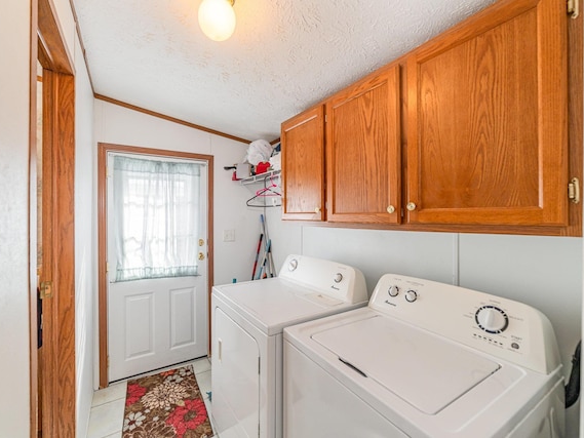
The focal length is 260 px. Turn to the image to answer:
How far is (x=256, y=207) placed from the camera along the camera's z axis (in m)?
2.99

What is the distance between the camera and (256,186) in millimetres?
2970

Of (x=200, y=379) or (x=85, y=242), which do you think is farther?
(x=200, y=379)

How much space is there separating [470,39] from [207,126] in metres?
2.27

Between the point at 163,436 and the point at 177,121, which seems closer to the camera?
the point at 163,436

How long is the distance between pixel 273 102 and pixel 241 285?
54.5 inches

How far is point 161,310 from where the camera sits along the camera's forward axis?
2500 mm

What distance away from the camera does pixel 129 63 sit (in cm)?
165

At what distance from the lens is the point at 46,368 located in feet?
3.99

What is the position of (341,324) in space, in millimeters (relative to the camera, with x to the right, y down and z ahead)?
(231, 505, 1264)

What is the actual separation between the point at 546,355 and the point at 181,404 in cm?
236

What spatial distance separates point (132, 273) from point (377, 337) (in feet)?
7.31

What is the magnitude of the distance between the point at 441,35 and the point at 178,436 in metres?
2.73

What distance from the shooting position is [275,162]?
2.24 meters

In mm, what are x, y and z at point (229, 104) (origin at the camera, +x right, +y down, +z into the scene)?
(-508, -922, 2078)

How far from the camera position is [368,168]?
1329mm

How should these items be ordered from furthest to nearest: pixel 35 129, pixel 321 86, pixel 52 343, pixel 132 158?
pixel 132 158
pixel 321 86
pixel 52 343
pixel 35 129

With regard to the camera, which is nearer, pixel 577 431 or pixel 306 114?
pixel 577 431

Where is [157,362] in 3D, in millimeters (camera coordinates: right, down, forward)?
(-1310, 1394, 2479)

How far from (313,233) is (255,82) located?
1.25 metres

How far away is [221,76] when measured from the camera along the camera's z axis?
1709 millimetres

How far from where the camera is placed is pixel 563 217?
769 mm

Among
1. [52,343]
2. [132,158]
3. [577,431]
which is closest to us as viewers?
[577,431]
